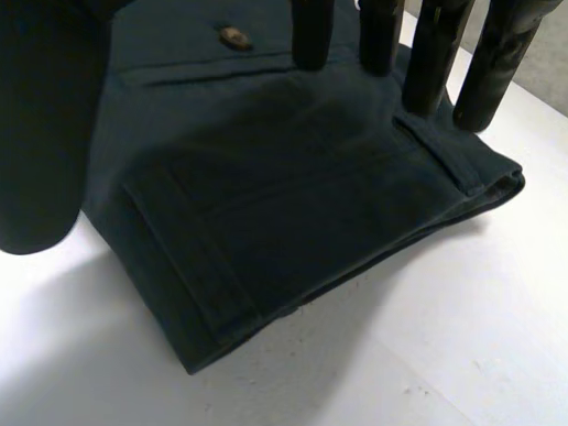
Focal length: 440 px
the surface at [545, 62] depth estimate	21.8 inches
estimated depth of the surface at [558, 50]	21.2 inches
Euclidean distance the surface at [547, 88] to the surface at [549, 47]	2.0 inches
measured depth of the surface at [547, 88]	22.1 inches
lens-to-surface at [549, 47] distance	21.4 inches
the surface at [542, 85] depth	22.2 inches
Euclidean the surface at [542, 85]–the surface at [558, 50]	1.8 inches
